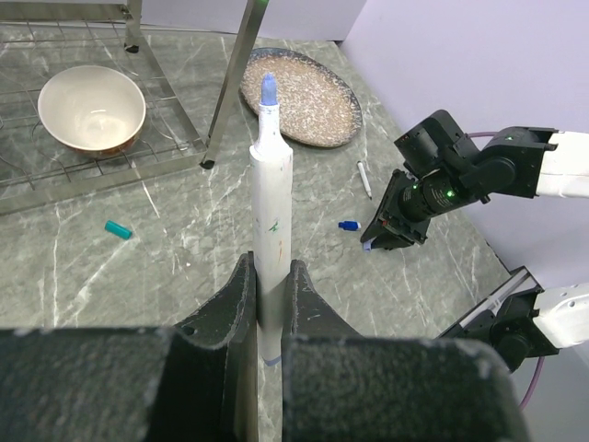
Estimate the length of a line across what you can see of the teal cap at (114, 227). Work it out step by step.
Real size ≈ 3.4 cm
Edge pixels: (105, 223), (131, 236)
Size in pixels = √((131 - 105)² + (236 - 223)²) = 29 px
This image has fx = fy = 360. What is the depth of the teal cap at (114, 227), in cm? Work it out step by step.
Distance from the camera = focal length × real size / size in pixels = 360 × 3.4 / 29 = 42.2 cm
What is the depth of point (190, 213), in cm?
50.5
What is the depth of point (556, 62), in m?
0.62
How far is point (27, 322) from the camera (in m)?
0.36
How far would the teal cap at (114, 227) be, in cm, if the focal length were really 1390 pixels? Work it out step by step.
Distance from the camera = focal length × real size / size in pixels = 1390 × 3.4 / 29 = 163.0 cm
